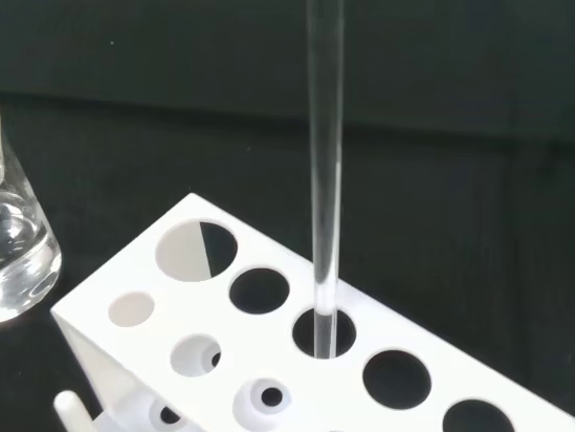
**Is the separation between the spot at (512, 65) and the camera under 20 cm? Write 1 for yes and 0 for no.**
0

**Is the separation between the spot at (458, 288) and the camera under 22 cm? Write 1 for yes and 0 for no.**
0

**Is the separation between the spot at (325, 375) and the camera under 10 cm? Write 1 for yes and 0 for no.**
0

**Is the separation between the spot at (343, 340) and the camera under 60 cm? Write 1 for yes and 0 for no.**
1

